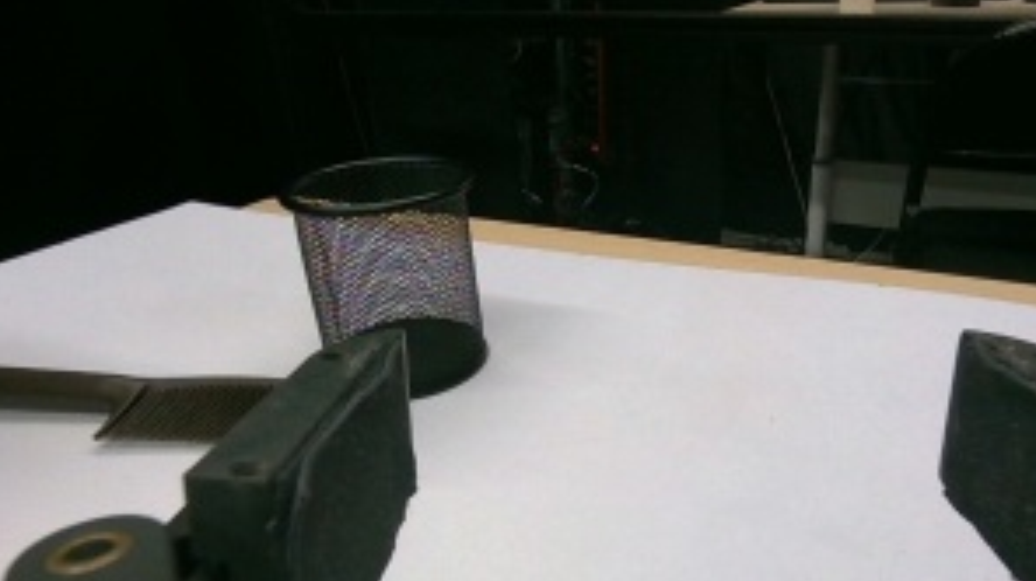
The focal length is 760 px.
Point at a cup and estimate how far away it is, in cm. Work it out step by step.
Location: (379, 208)
Opposite edges: (309, 285), (473, 271)
Apparent size = sqrt((473 - 309)**2 + (285 - 271)**2) = 165 px
True size ~ 7.5 cm
Distance from the camera = focal length * true size / apparent size = 760 * 7.5 / 165 = 34.5 cm
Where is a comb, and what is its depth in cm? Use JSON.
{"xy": [187, 407], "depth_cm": 35.1}
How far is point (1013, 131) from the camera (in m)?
0.86
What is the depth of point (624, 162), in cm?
214.2
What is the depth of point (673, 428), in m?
0.34
